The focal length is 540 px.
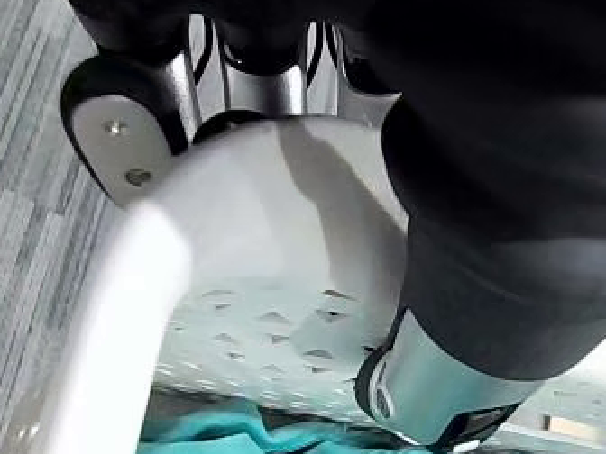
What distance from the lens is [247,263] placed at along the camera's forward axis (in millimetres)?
91

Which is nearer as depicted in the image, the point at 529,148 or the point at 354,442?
the point at 529,148

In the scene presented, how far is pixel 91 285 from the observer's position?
9.0 centimetres

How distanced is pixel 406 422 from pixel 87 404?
61 millimetres

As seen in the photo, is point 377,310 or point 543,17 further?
point 377,310

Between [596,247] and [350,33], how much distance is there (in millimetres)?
36

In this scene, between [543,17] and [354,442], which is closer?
[543,17]

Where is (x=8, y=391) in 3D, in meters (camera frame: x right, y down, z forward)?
(-0.321, 0.185, 0.646)

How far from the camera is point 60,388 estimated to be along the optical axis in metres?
0.082

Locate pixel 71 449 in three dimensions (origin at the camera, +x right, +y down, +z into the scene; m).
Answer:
(-0.031, 0.030, 0.077)

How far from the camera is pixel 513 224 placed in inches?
2.29

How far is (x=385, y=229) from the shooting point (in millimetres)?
89

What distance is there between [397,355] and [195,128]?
57 mm

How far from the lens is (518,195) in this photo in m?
0.056

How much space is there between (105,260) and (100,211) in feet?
2.333

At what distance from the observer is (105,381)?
0.271ft

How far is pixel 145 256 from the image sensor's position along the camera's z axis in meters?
0.090

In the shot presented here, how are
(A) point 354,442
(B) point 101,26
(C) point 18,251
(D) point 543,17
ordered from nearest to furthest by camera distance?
(D) point 543,17 → (B) point 101,26 → (A) point 354,442 → (C) point 18,251

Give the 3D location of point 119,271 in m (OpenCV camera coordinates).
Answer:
(-0.028, 0.007, 0.089)

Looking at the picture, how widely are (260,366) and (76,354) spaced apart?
0.207 feet

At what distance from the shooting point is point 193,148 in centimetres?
9.8

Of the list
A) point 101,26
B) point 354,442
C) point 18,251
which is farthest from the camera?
point 18,251

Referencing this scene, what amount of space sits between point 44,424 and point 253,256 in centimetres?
3.7
